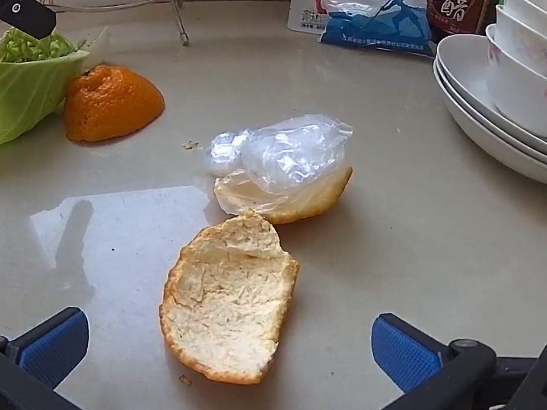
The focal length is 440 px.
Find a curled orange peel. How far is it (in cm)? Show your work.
Location: (229, 304)
Edges: (167, 276), (286, 312)
Size in the image = sqrt((286 - 167)^2 + (312 - 276)^2) = 124 px
True size: about 5.2 cm
Distance from the camera = focal length * true size / size in the image = 440 * 5.2 / 124 = 18.5 cm
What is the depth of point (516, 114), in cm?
26.4
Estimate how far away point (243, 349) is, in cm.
16.6
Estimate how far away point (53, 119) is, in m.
0.288
